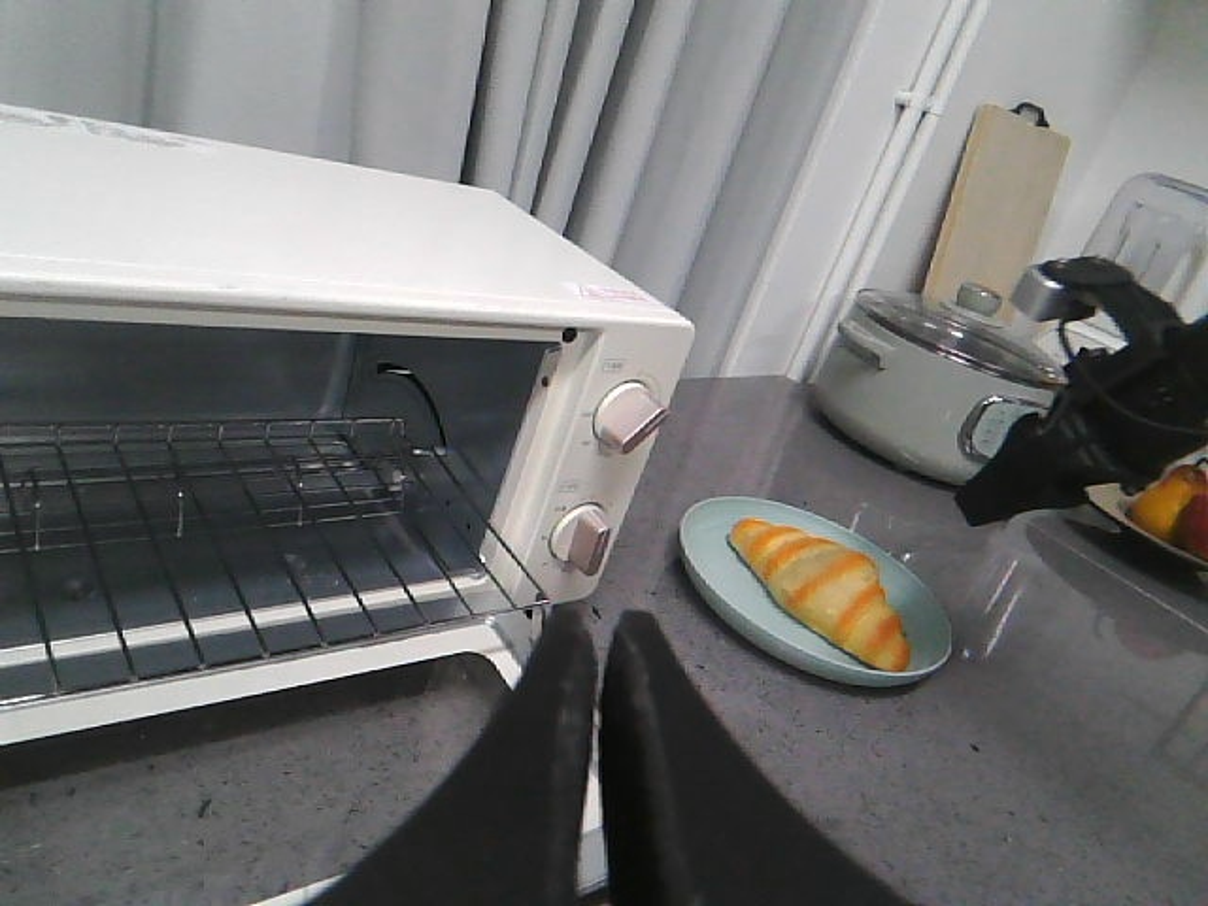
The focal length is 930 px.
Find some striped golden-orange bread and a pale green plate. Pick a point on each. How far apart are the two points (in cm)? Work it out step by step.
Striped golden-orange bread: pixel (827, 584), depth ≈ 61.7 cm
Pale green plate: pixel (731, 589), depth ≈ 63.0 cm
Offset in the image plane ≈ 6.2 cm
Depth offset = 63.0 − 61.7 = 1.3 cm
Straight-line distance = √(offset in the image plane² + depth offset²) = √(6.2² + 1.3²) = 6.3 cm
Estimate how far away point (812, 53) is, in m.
0.93
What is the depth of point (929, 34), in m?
1.01
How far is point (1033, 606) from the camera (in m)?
0.76
